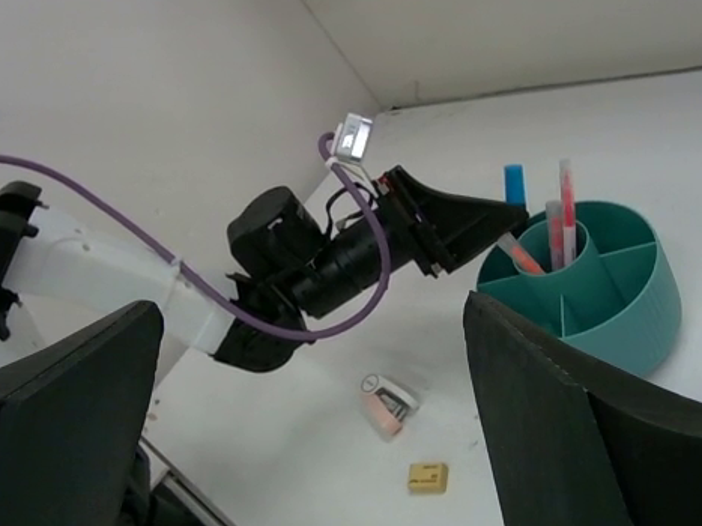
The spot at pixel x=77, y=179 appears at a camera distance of 33 inches.
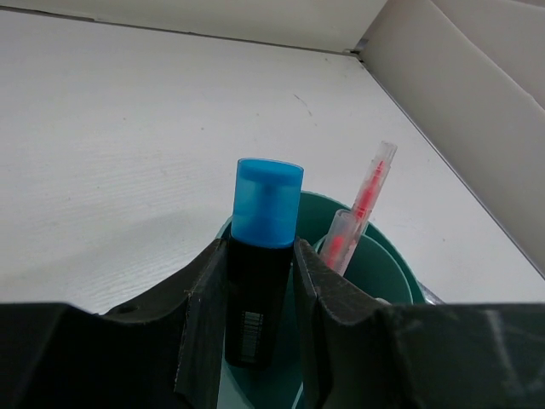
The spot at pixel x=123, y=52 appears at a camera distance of 14 inches.
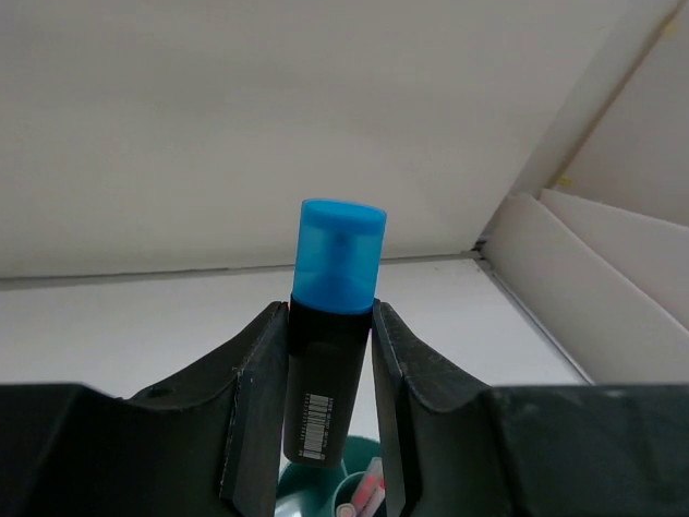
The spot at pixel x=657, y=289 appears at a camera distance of 26 inches.
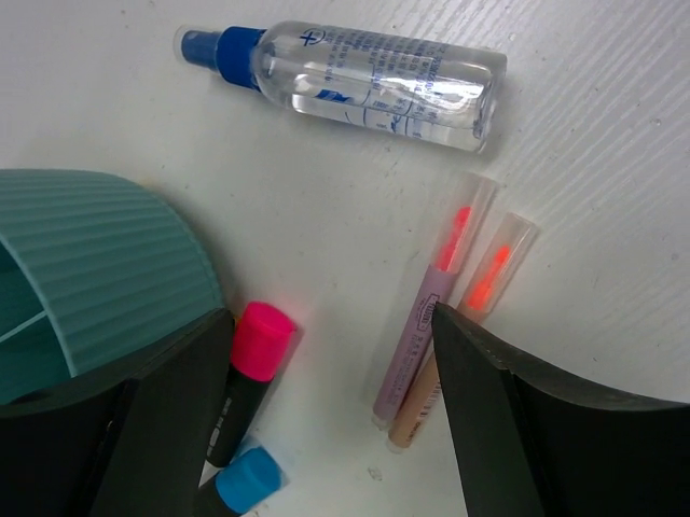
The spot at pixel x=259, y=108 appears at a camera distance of 7 inches.
